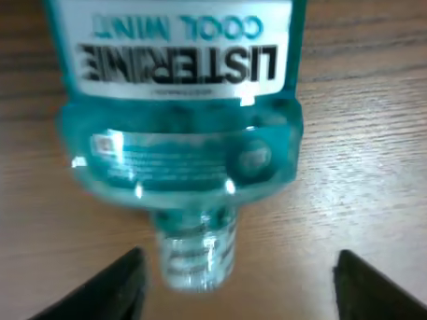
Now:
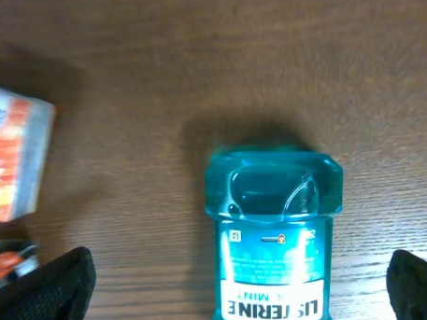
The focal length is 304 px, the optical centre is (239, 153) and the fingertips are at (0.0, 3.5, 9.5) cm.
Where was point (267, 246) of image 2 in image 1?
out of view
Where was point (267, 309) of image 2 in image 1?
[169, 59]
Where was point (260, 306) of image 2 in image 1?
[151, 52]
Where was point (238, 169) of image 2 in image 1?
out of view
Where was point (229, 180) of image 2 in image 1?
out of view
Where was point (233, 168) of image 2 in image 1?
out of view
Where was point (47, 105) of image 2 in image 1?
out of view
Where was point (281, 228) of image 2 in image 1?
out of view
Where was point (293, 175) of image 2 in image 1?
out of view
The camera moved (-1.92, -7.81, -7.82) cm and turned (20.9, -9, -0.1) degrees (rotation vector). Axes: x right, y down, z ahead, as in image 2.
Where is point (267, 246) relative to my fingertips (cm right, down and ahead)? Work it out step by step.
In image 1: out of view, so can't triangulate
Depth by eye ≈ 16.2 cm
Right of the camera = (x − centre x) × depth / focal length = (267 − 239) × 16.2 / 304 = 1.5 cm
Down from the camera = (y − centre y) × depth / focal length = (246 − 153) × 16.2 / 304 = 5.0 cm
From the fingertips = (right, down, depth) − fingertips = (1.5, 5.0, 16.2) − (0.0, 3.5, 9.5) = (1.5, 1.5, 6.7) cm
Between the fingers? no
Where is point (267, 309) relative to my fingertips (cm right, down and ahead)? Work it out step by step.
In image 1: (169, 59)
Lens distortion: small
Corrected for the turn = (169, 59) rotated by (-20.9, 9, 0.1) degrees = (220, 174)
Shift in y = 174 − 309 = -135 px
Pixels from centre = 174 − 153 = 21 px
Depth = (focal length × move down − pixels from centre × move ahead) / shift = (304 × (-7.81) − 21 × (-7.82)) / (-135) = (-2374.24 − (-164.22)) / (-135) = -2210.02 / (-135) = 16.4 cm
Right of the camera = (x − centre x) × depth / focal length = (267 − 239) × 16.4 / 304 = 1.5 cm
Down from the camera = (y − centre y) × depth / focal length = (309 − 153) × 16.4 / 304 = 8.4 cm
From the fingertips = (right, down, depth) − fingertips = (1.5, 8.4, 16.4) − (0.0, 3.5, 9.5) = (1.5, 4.9, 6.9) cm
Between the fingers? no
